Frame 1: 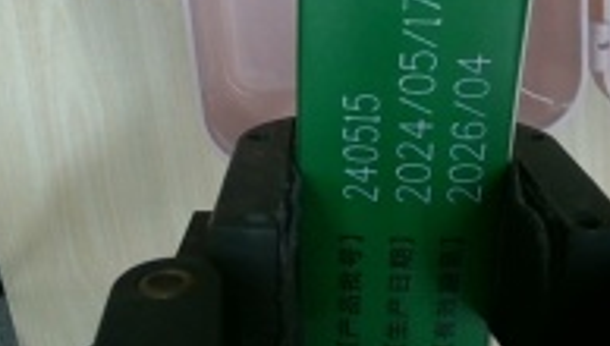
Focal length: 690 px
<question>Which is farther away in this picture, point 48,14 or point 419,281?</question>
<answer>Point 48,14</answer>
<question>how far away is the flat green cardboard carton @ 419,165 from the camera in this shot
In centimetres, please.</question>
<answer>8.7 centimeters</answer>
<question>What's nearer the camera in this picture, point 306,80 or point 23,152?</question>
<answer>Point 306,80</answer>
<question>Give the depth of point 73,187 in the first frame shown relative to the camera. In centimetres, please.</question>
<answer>40.5 centimeters</answer>
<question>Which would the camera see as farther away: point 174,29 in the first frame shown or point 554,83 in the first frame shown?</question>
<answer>Point 174,29 in the first frame shown</answer>
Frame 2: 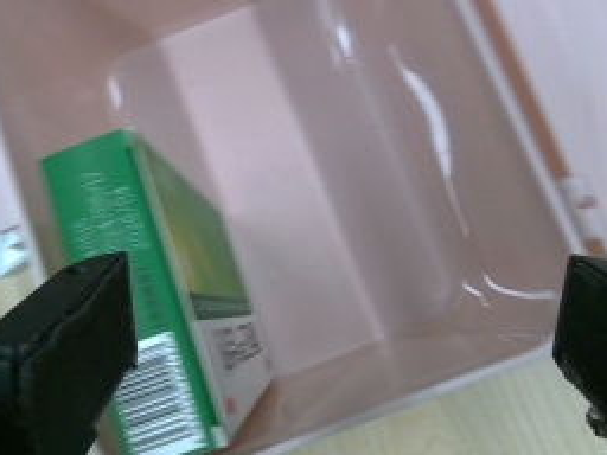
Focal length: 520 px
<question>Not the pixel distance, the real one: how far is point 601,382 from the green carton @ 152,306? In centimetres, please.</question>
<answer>10.4 centimeters</answer>
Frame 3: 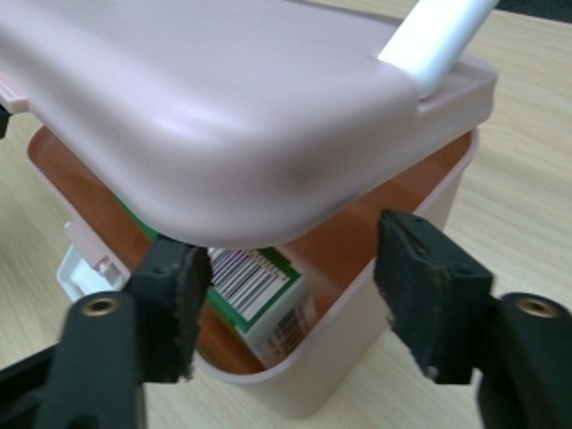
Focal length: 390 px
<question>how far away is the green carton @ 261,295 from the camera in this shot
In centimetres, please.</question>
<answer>13.7 centimeters</answer>
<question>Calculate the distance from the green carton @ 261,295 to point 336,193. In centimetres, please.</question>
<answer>6.5 centimeters</answer>
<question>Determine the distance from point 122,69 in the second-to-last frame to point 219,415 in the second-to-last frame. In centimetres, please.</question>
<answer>23.1 centimeters</answer>
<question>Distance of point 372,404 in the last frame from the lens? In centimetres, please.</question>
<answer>23.4 centimeters</answer>
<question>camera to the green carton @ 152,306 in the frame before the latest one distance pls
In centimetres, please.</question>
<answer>13.7 centimeters</answer>
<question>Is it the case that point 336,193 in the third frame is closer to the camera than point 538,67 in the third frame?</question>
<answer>Yes</answer>
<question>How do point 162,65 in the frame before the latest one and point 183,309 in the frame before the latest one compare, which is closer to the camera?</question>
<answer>Point 183,309 in the frame before the latest one</answer>
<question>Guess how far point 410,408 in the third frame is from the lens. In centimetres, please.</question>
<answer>23.0 centimeters</answer>
